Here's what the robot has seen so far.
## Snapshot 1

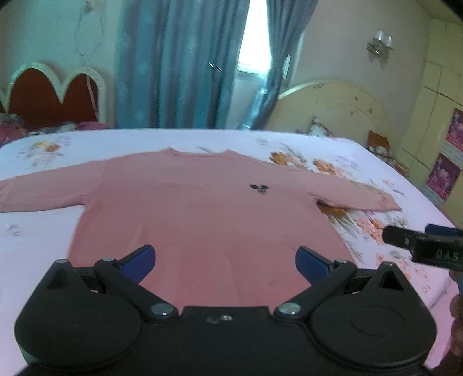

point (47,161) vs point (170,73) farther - point (170,73)
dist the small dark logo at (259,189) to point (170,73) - 117.3 cm
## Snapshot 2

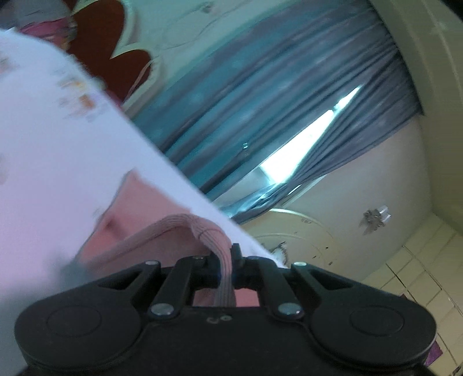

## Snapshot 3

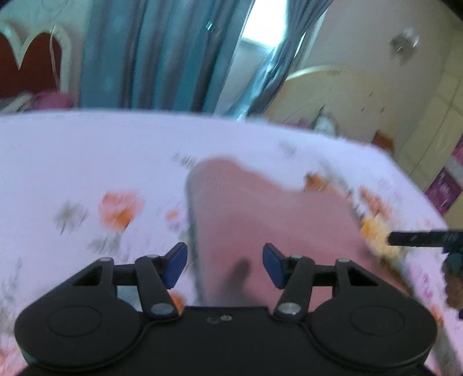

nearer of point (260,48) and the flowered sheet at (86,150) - the flowered sheet at (86,150)
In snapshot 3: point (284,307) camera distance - 6.0 cm
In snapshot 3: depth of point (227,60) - 94.6 cm
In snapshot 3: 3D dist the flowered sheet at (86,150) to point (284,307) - 31.3 cm
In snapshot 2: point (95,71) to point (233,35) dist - 95.2 cm
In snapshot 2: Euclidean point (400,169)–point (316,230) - 119.8 cm
